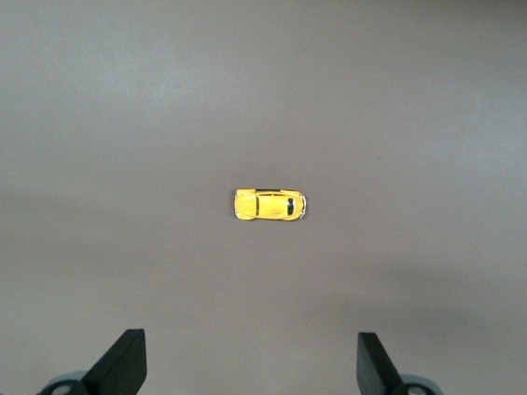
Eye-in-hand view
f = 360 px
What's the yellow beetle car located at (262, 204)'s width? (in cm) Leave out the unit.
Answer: 4.5
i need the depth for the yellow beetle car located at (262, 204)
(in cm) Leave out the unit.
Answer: 53.7
